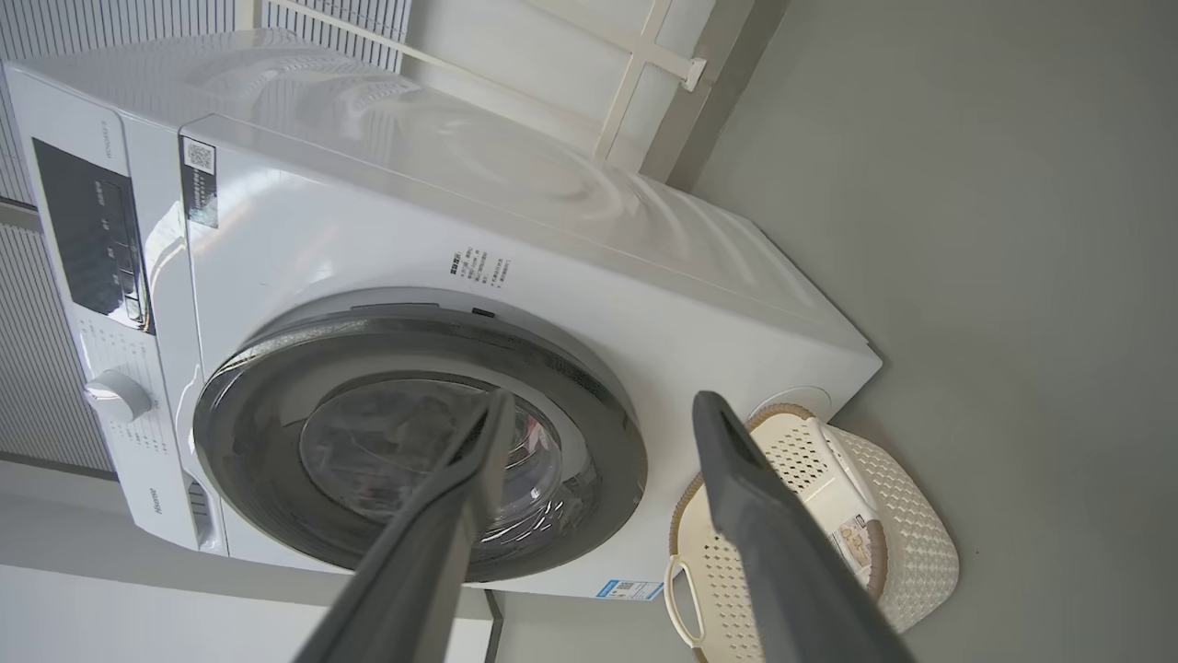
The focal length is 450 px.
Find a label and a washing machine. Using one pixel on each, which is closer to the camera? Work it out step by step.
Label: at (198, 155), depth ≈ 31.8 cm
Washing machine: at (350, 256), depth ≈ 37.3 cm
Compare the depths: 31.8 < 37.3
Answer: label
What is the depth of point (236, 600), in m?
1.461
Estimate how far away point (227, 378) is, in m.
0.376
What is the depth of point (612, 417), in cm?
44.0
